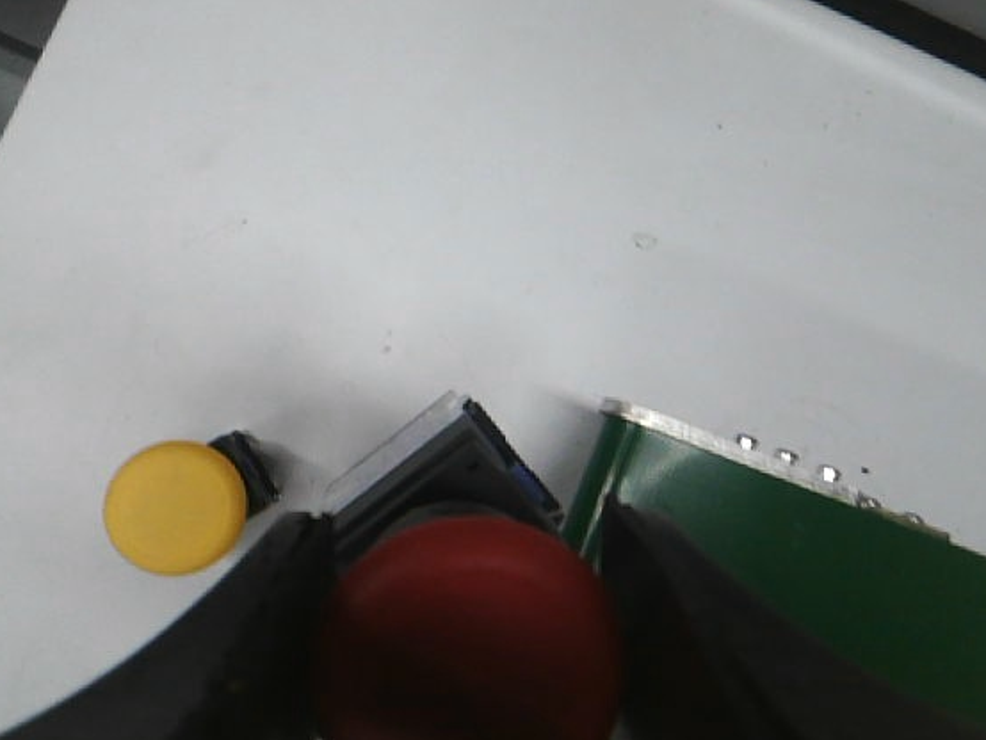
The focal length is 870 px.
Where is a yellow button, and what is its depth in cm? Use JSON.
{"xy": [175, 497], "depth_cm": 24.2}
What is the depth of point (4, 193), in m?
0.32
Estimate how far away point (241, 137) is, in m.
0.32
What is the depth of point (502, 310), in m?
0.33
